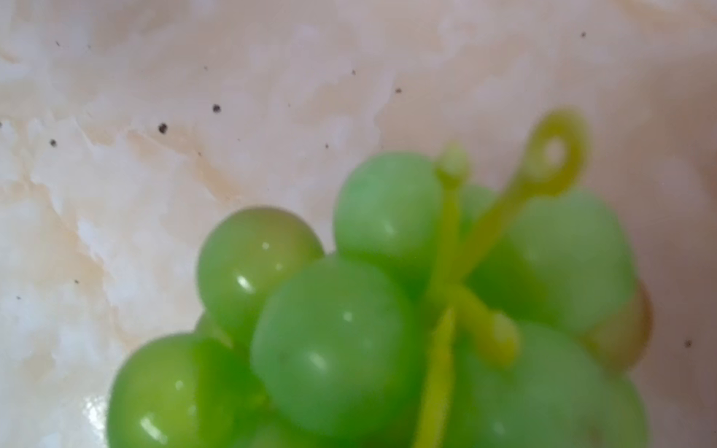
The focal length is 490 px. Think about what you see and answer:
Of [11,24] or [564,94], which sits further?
[11,24]

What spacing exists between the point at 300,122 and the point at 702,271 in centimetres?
12.7

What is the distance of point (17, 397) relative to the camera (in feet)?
0.484

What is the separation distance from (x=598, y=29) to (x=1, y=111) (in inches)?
8.52

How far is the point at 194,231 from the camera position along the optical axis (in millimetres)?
159

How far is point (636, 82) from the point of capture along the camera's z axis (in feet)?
0.528

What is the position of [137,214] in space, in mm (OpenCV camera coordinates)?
(-75, -3, 162)

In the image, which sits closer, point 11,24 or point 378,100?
point 378,100

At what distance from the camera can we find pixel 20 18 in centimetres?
19.2

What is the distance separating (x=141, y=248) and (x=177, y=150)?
1.34 inches

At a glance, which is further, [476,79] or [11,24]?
[11,24]

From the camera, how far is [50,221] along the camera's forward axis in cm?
16.4

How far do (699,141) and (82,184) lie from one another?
0.200 meters

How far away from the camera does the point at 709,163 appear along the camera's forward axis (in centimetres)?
15.1

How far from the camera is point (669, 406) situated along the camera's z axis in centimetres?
13.3

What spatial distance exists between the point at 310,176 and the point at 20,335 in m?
0.106

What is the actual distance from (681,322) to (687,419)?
2.4cm

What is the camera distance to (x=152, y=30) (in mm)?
184

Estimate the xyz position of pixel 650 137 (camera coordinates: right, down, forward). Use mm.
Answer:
(89, -25, 155)

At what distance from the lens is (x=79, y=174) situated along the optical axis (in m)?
0.169

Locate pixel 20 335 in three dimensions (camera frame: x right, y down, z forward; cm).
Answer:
(-11.0, 3.4, 15.3)
